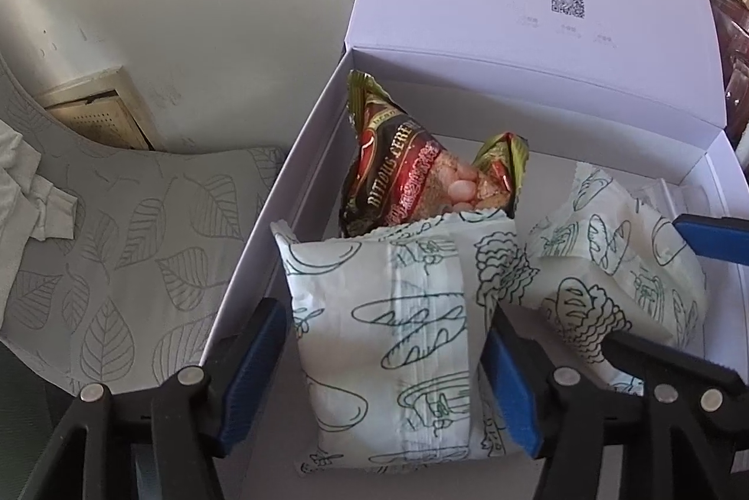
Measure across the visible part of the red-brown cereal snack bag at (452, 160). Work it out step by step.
Physical size ≈ 6.6 cm
Edges: (355, 154), (523, 166)
Size in pixels = √((523 - 355)² + (166 - 154)²) = 168 px
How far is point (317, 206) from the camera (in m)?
0.154
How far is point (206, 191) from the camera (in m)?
0.560
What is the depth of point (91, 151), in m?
0.520
